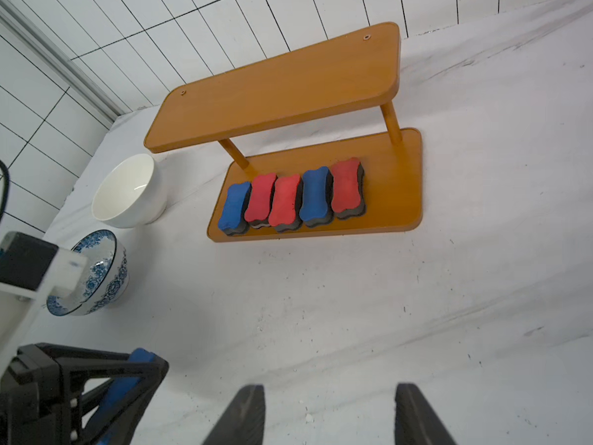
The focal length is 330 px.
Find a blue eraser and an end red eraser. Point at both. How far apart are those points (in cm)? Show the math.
Blue eraser: at (233, 226), depth ≈ 42.9 cm
End red eraser: at (263, 184), depth ≈ 44.6 cm
Offset across the image ≈ 6.2 cm
Depth offset = 44.6 − 42.9 = 1.7 cm
Total distance = √(offset across the image² + depth offset²) = √(6.2² + 1.7²) = 6.4 cm
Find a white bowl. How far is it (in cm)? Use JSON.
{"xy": [101, 283], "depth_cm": 43.0}
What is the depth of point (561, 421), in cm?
24.0
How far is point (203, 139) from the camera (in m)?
0.353
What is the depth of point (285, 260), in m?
0.407
